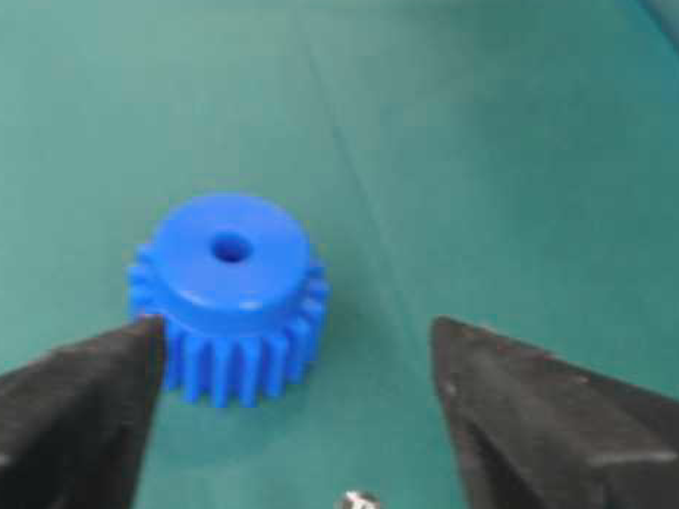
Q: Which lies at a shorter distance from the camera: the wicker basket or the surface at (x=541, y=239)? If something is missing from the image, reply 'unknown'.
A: unknown
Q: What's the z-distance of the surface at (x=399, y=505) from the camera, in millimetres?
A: Approx. 293 mm.
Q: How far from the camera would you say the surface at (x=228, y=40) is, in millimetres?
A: Approx. 445 mm.
